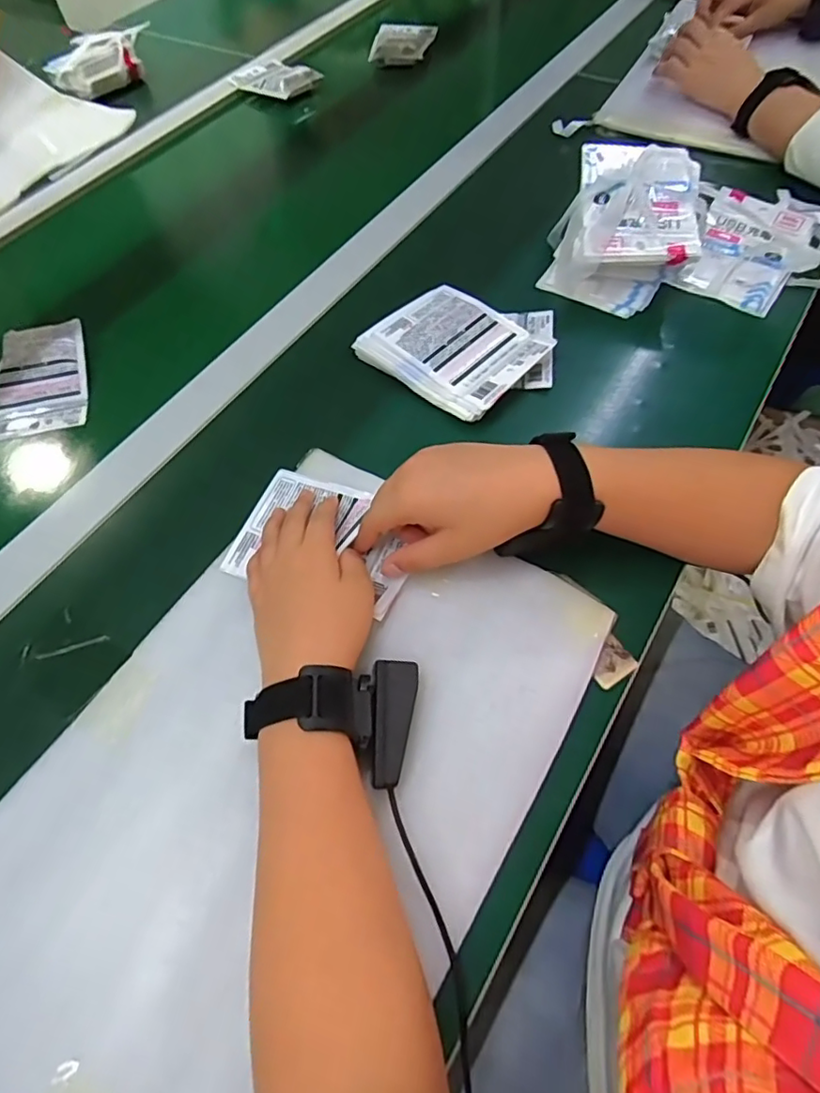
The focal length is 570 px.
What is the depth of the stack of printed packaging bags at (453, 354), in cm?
53.6
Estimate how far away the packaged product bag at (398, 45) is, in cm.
94.2
